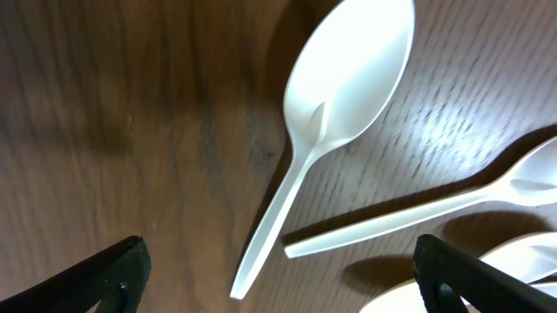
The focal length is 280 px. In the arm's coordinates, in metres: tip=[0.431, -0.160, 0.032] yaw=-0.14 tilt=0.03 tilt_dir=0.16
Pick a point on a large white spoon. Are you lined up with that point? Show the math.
Large white spoon: pixel (517, 257)
Where the gripper would land: (273, 195)
Gap right in the picture ~ 0.130 m
Gap up in the picture ~ -0.039 m
Picture right, in the arm's axes = (cos(yaw), sin(yaw)) = (cos(-0.14), sin(-0.14)) = (0.990, -0.140)
Picture up, in the arm's axes = (-sin(yaw), cos(yaw)) = (0.140, 0.990)
Move = gap right * picture right + gap up * picture up = 0.130 * (0.990, -0.140) + (-0.039) * (0.140, 0.990) = (0.123, -0.057) m
Goal = tip + move = (0.431, -0.160) + (0.123, -0.057) = (0.554, -0.217) m
Length of the move = sqrt(0.123**2 + (-0.057)**2) = 0.136 m
Lined up (within 0.02 m)? 0.136 >= 0.02, so no
